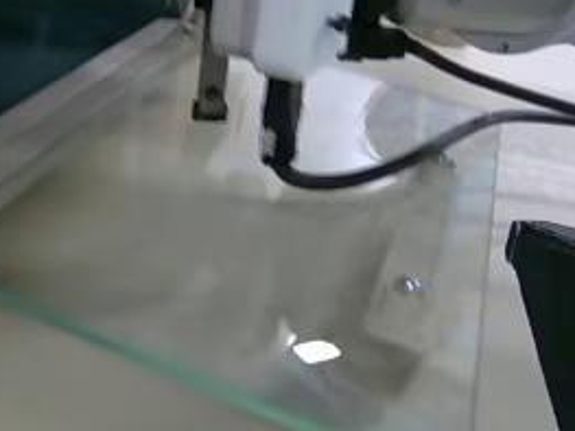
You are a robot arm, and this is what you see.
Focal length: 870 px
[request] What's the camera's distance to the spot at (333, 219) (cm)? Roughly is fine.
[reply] 35 centimeters
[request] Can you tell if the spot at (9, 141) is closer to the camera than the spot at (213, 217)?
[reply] yep
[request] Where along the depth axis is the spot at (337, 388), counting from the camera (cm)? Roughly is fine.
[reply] 27 centimeters
